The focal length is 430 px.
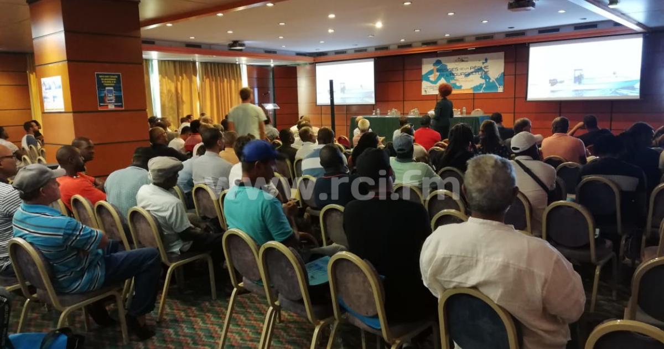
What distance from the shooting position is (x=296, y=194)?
14.7ft

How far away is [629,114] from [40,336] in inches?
475

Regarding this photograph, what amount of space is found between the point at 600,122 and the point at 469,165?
11.0 m

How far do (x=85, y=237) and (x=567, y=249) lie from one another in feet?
10.4

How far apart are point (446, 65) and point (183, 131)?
26.9ft

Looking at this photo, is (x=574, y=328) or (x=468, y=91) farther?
(x=468, y=91)

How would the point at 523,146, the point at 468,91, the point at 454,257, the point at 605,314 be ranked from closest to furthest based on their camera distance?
1. the point at 454,257
2. the point at 605,314
3. the point at 523,146
4. the point at 468,91

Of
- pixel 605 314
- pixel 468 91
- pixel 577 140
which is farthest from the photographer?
pixel 468 91

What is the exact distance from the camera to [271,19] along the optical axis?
8.56m

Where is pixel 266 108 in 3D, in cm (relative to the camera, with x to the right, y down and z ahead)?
(-230, -232, 1521)

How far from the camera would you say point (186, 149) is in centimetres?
683

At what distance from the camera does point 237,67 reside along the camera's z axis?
15.3 metres

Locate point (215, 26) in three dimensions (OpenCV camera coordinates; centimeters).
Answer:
(-248, -315, 916)

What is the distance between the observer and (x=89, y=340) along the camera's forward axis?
292cm

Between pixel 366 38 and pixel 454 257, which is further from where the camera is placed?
pixel 366 38

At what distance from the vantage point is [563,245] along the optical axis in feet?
10.3

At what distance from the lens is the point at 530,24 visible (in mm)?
9977

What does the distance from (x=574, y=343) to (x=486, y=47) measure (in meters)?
11.0

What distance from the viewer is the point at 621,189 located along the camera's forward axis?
351 cm

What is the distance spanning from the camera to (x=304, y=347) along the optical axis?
2756 millimetres

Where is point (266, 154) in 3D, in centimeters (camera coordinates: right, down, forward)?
(-41, -12, 271)

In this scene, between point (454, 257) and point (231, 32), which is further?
point (231, 32)

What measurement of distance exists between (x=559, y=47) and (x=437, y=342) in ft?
34.4
